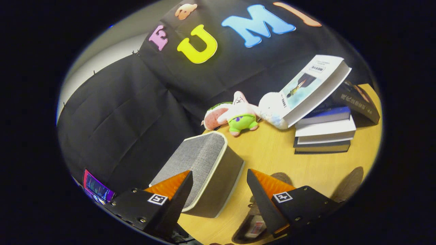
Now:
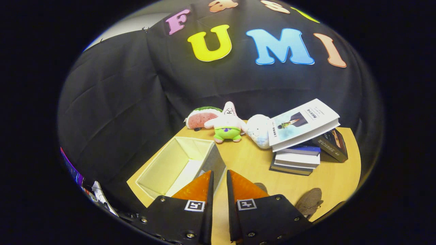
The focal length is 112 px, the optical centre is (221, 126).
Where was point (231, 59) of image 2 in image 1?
[223, 52]
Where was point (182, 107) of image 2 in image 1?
[199, 112]
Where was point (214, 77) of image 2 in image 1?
[215, 74]
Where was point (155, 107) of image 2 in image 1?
[175, 118]
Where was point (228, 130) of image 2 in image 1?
[240, 119]
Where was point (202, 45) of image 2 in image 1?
[191, 50]
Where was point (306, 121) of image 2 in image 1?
[314, 78]
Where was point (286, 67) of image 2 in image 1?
[275, 41]
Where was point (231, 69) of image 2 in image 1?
[226, 61]
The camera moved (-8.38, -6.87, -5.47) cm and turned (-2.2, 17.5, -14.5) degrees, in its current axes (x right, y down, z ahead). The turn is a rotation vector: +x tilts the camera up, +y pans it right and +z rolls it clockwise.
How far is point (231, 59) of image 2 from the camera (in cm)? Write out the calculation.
Same point in image 1: (223, 52)
Lens distortion: too large to triangulate
Estimated depth ≈ 57.7 cm
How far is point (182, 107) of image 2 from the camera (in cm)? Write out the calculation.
Same point in image 1: (199, 112)
Lens distortion: too large to triangulate
Estimated depth ≈ 100.2 cm
